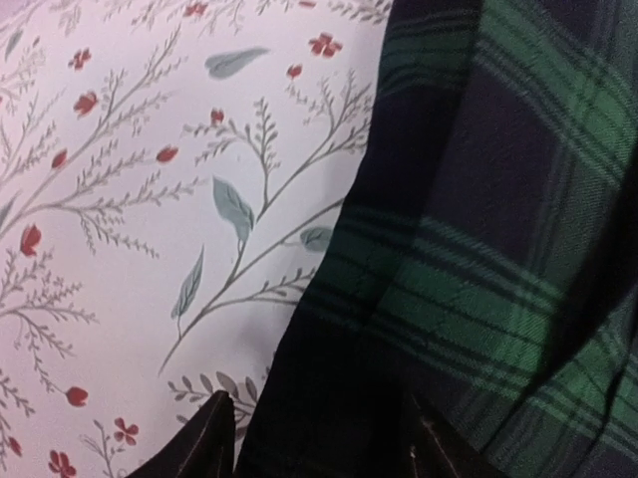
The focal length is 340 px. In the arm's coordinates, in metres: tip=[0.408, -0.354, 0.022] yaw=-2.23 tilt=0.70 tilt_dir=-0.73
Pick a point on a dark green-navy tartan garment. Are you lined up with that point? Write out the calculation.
Dark green-navy tartan garment: pixel (473, 288)
Where the gripper would land if it went straight down: (317, 405)
Error right in the picture ≈ 0.042 m
Error up in the picture ≈ 0.034 m
Picture right, in the arm's axes = (cos(yaw), sin(yaw)) = (cos(-2.23), sin(-2.23)) = (-0.612, -0.790)
Picture up, in the arm's axes = (-sin(yaw), cos(yaw)) = (0.790, -0.612)
Move = error right × picture right + error up × picture up = 0.042 × (-0.612, -0.790) + 0.034 × (0.790, -0.612) = (0.001, -0.054) m
Target = tip + move = (0.408, -0.354) + (0.001, -0.054) = (0.409, -0.408) m
Length of the move = √(0.001² + (-0.054)²) = 0.054 m
Lined up (within 0.02 m)? 0.054 ≥ 0.02, so no
